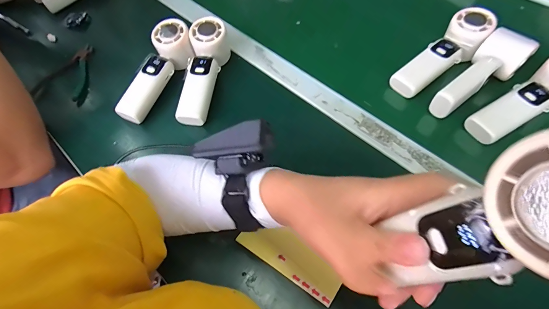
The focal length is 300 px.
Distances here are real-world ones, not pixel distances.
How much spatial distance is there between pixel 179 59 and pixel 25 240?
35.7 centimetres

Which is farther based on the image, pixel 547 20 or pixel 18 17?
pixel 547 20

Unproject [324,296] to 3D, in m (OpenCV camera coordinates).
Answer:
(0.051, 0.147, 0.313)

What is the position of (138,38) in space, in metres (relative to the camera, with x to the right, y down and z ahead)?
(-0.292, -0.248, 0.638)

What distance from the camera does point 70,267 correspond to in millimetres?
180

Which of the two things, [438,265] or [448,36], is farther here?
[448,36]

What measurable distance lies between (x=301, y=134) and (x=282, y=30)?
11.93 inches

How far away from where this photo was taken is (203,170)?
0.287 m

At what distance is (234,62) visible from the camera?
494 mm

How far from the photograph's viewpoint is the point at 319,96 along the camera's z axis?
45.1cm

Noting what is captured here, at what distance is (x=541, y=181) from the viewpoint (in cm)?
11.8

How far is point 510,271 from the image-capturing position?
14.9cm

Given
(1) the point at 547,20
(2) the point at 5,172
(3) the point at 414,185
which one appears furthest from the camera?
(1) the point at 547,20

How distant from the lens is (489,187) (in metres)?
0.132

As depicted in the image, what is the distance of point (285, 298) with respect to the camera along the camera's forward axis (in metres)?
0.315

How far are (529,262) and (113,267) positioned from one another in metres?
0.236

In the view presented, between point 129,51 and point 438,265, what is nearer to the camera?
point 438,265

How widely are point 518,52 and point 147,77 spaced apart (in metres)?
0.511

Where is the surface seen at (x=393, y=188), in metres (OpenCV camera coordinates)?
(0.077, 0.023, 0.202)

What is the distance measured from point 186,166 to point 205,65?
0.676ft

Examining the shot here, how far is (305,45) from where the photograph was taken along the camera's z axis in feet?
2.552

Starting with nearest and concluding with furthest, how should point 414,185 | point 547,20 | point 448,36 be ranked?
1. point 414,185
2. point 448,36
3. point 547,20
